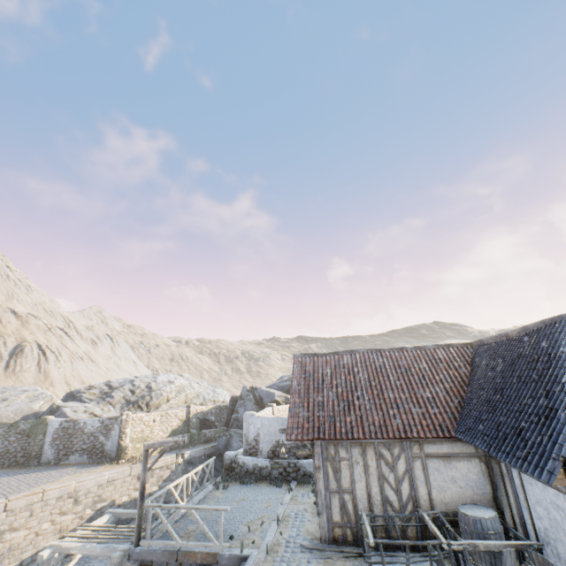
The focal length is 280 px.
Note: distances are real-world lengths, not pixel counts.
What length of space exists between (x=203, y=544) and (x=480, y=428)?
895 centimetres

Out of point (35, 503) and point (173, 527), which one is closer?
point (173, 527)

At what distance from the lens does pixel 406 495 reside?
8688 millimetres

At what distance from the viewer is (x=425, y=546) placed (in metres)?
8.19

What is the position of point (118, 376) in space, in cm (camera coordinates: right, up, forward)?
(-3890, -2201, 6675)

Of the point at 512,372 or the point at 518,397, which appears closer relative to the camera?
the point at 518,397

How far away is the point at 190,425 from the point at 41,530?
12.1m

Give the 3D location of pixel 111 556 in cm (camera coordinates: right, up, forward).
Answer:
(-562, -898, 929)

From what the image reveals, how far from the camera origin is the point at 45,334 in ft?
190

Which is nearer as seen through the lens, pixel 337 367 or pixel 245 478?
pixel 337 367

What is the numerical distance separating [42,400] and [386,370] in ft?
103

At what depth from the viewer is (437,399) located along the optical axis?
1010 centimetres

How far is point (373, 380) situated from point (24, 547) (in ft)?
61.6

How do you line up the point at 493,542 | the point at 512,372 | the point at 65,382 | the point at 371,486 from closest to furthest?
the point at 493,542
the point at 512,372
the point at 371,486
the point at 65,382

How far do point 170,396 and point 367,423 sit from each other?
1099 inches

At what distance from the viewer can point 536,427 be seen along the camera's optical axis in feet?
19.3

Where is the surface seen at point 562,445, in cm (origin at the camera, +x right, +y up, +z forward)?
(494, -286, 500)

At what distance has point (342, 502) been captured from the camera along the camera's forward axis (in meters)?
8.92

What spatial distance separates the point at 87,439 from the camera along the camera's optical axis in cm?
2120

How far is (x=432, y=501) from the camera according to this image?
27.9 feet

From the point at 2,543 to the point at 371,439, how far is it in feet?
59.2

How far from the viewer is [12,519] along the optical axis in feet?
45.1

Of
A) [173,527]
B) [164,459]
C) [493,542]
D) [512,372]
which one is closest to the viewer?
[493,542]
